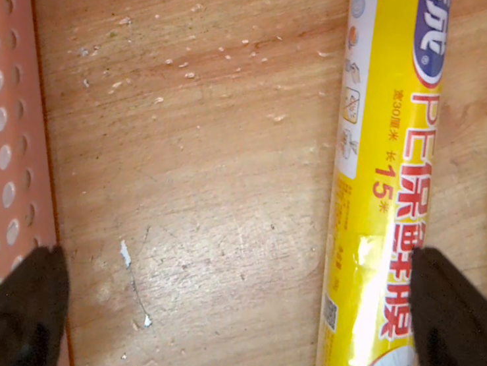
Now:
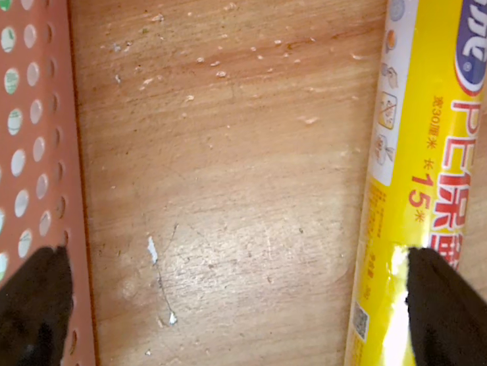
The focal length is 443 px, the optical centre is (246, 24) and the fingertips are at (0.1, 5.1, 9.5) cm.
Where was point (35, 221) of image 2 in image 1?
[2, 230]
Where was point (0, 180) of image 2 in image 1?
out of view
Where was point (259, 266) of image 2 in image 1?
[232, 264]
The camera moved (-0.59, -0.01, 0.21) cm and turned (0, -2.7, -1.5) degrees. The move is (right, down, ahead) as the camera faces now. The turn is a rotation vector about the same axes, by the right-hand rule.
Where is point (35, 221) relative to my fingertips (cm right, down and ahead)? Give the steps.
In image 1: (2, 230)
Lens distortion: small
Without the rotation = (2, 230) rotated by (0, 2.7, 1.5) degrees = (23, 219)
Parallax in x = 23 - 35 = -12 px
Pixels from centre = 23 - 246 = -223 px
Depth = (focal length * move right - pixels from centre * move ahead) / parallax = (443 * (-0.59) - (-223) * 0.21) / (-12) = (-261.37 - (-46.83)) / (-12) = -214.54 / (-12) = 17.9 cm
Right of the camera: about -8.5 cm
Down from the camera: about 7.4 cm
Offset = (right, down, depth) - fingertips = (-8.5, 7.4, 17.9) - (0.1, 5.1, 9.5) = (-8.6, 2.3, 8.4) cm
Between the fingers? no
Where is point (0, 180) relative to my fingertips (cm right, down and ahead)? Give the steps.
In image 1: out of view, so can't triangulate
Estimated depth: about 15.7 cm
Right of the camera: about -8.7 cm
Down from the camera: about 5.1 cm
Offset = (right, down, depth) - fingertips = (-8.7, 5.1, 15.7) - (0.1, 5.1, 9.5) = (-8.8, 0.0, 6.2) cm
Between the fingers? no
